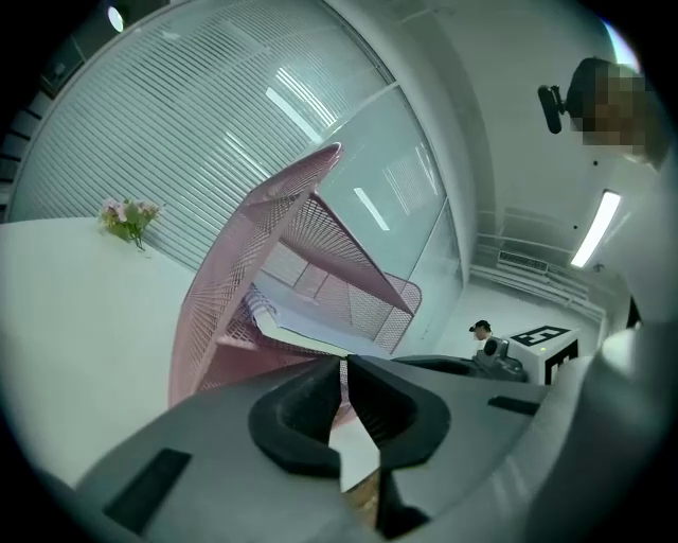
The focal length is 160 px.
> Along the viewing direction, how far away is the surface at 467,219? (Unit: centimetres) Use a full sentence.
Looking through the camera, the surface at 467,219 is about 177 centimetres away.
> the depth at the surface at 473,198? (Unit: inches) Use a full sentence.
The z-distance from the camera to the surface at 473,198 is 71 inches.
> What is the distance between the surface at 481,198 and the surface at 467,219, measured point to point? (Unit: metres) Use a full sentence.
The 3D distance between the surface at 481,198 and the surface at 467,219 comes to 0.60 metres.
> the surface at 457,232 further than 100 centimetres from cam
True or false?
true
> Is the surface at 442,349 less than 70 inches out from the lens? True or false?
false
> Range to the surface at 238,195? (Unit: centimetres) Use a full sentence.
The surface at 238,195 appears at a camera distance of 46 centimetres.
